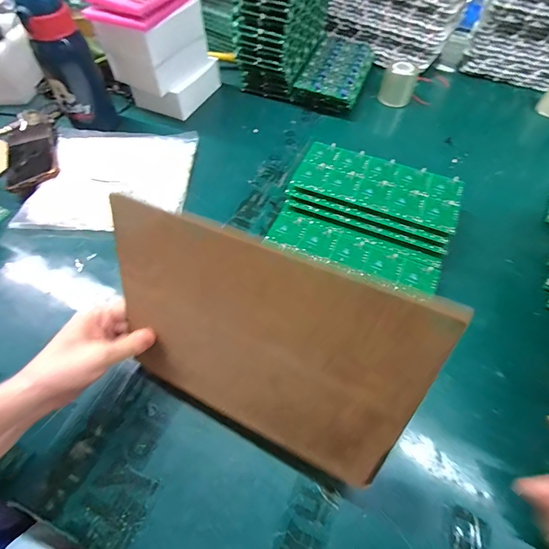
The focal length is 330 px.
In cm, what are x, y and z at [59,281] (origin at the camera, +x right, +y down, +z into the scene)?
(-27.5, 0.8, 42.0)

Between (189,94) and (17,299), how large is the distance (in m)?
0.451

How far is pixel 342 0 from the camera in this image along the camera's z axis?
0.699 m

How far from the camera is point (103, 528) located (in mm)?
291

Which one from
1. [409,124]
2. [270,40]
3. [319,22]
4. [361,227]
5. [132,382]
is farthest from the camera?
[409,124]

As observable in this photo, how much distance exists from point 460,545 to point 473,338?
20.5cm

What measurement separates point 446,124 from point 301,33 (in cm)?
43.8

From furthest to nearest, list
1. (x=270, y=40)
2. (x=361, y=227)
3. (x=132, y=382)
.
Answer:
1. (x=270, y=40)
2. (x=361, y=227)
3. (x=132, y=382)

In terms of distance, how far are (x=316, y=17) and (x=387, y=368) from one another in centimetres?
70.4

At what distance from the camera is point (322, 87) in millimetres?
602

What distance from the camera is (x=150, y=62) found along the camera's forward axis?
528mm

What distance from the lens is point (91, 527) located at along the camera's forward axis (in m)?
0.291

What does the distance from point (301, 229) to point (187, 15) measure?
41.8 cm

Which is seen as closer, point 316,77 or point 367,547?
point 367,547

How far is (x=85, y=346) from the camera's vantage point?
11.26 inches

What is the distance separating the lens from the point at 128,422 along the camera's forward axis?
337 mm

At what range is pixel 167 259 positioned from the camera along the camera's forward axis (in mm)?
251

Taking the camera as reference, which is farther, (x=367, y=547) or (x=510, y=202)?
(x=510, y=202)

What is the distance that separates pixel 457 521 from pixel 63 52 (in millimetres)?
776

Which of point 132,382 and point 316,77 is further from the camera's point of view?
point 316,77

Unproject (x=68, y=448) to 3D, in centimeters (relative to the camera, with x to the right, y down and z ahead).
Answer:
(-20.3, 17.1, 32.3)

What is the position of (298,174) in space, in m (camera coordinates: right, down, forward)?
(0.034, -0.144, 0.472)

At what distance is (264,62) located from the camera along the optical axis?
609 millimetres
